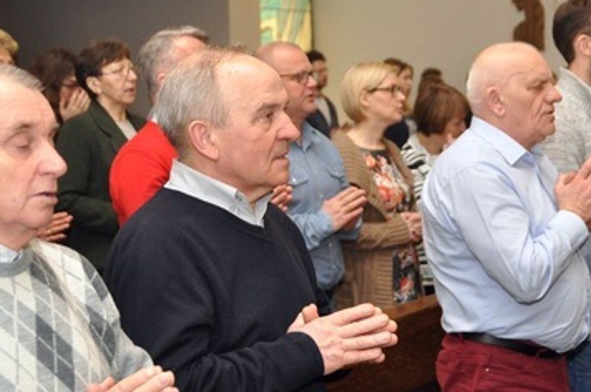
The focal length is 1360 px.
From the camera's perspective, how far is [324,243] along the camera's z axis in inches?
148

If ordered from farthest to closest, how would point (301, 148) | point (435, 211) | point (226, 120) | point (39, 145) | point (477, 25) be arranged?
point (477, 25), point (301, 148), point (435, 211), point (226, 120), point (39, 145)

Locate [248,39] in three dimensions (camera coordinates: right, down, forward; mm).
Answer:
(-404, -1351, 11854)

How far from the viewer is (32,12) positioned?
12.8 meters

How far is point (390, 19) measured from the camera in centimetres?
1288

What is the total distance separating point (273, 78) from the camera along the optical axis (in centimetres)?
232

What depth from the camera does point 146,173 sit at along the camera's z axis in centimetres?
295

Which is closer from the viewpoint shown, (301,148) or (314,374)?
(314,374)

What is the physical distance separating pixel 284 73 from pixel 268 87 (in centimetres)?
125

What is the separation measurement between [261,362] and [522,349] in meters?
1.09

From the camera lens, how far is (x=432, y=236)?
9.99 feet

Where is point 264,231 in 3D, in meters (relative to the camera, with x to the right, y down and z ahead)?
(-0.05, 0.06, 2.26)

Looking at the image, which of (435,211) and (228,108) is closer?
(228,108)

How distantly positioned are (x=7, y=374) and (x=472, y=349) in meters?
1.53

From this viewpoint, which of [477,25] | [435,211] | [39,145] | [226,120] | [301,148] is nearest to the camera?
[39,145]

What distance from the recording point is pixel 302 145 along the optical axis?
3943mm

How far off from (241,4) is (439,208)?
9.08 m

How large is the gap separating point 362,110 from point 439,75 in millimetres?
4334

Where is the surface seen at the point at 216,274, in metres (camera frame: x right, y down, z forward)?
(-0.12, 0.12, 2.12)

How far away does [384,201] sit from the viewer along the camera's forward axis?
14.6 feet

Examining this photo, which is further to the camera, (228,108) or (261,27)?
(261,27)

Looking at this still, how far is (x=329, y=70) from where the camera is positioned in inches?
524

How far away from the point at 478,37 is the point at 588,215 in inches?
383
